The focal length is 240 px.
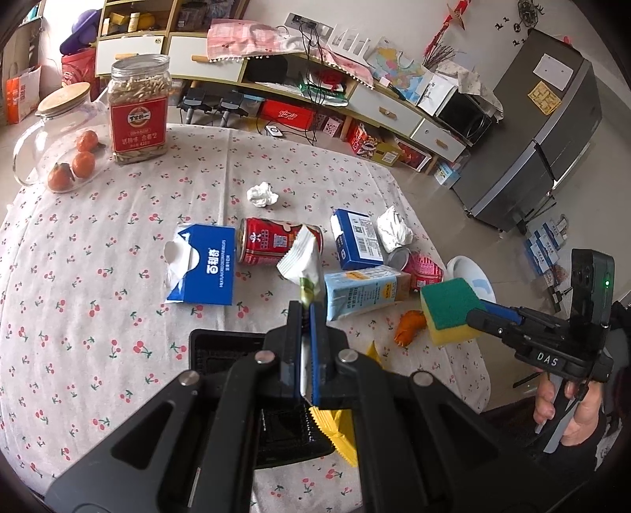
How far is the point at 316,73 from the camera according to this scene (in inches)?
40.19

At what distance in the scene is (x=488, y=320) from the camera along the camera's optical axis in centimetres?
16.6

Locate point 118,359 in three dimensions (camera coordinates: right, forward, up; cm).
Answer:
(-16.6, 15.1, -9.9)

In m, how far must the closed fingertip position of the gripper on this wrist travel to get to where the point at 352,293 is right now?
0.112

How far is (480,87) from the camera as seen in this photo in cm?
87.5

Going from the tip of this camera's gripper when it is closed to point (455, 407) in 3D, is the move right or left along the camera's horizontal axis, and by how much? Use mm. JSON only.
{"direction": "right", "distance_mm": 41}

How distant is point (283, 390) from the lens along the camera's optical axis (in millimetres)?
63

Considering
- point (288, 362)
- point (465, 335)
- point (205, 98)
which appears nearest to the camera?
point (288, 362)

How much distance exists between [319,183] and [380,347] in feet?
0.913

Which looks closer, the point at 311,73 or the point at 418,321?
the point at 418,321

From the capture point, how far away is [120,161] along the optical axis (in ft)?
0.856

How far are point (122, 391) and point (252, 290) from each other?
173 millimetres

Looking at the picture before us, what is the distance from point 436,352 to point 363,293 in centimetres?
17.5

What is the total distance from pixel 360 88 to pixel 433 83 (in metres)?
0.561

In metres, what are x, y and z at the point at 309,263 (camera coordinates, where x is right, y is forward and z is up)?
(0.002, 0.134, -0.009)

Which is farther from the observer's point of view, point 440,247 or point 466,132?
point 466,132

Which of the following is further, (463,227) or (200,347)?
(463,227)

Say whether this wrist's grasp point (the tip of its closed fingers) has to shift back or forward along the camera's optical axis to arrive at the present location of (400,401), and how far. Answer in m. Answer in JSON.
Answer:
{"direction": "back", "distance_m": 0.072}

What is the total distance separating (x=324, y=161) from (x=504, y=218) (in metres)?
2.011

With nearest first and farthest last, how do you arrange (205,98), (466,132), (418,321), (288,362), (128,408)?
(288,362)
(128,408)
(418,321)
(205,98)
(466,132)

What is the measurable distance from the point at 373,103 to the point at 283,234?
118.9 centimetres

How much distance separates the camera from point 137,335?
17.2 cm

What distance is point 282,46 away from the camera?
0.793 metres

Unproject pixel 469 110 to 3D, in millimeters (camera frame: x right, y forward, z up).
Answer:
(1016, 1069, 852)

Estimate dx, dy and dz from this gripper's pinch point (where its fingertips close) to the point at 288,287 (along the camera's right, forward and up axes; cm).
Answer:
(-1.9, 14.2, -1.0)

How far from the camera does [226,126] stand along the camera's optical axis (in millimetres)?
953

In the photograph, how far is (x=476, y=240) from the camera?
1360 millimetres
